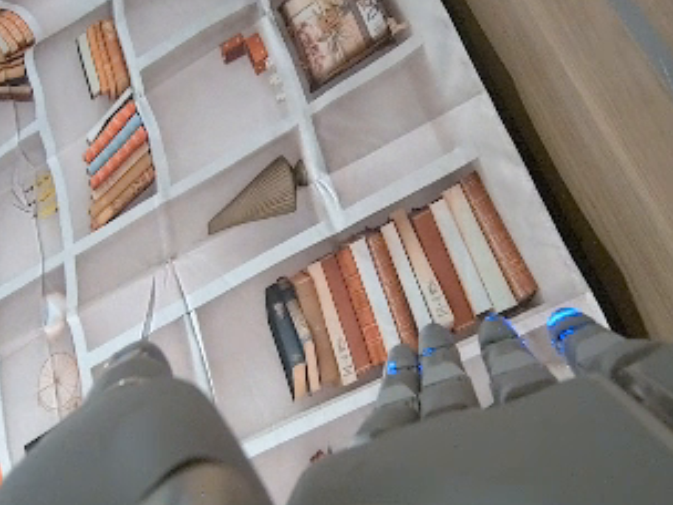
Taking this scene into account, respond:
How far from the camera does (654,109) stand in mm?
302

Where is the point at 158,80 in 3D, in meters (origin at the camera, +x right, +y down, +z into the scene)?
(-0.249, -0.217, 0.689)

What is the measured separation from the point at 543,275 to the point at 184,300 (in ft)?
1.269

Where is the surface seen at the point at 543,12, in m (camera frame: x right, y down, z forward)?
(0.157, -0.167, 0.396)

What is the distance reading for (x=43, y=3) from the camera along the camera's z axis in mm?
793

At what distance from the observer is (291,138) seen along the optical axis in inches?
23.68

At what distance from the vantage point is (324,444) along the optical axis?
0.478 meters

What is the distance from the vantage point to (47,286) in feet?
2.102

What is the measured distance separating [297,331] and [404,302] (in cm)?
11.6

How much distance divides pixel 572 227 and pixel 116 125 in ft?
1.936

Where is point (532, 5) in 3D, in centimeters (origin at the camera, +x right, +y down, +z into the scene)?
(15.4, -17.8, 41.0)

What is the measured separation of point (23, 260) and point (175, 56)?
338mm

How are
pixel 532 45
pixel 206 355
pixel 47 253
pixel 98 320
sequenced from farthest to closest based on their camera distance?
1. pixel 47 253
2. pixel 98 320
3. pixel 206 355
4. pixel 532 45

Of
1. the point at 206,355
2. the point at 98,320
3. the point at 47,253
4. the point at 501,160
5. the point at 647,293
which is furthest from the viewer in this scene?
the point at 47,253

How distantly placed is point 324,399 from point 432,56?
14.19 inches

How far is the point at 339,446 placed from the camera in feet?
1.550

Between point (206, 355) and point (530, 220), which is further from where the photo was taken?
point (206, 355)

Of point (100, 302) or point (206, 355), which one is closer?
point (206, 355)

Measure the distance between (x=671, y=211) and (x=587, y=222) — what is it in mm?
144

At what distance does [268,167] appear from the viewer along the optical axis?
0.597 meters

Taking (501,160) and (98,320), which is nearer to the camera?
(501,160)

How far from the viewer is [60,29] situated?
78.4 cm

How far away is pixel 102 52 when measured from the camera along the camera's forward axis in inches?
28.52
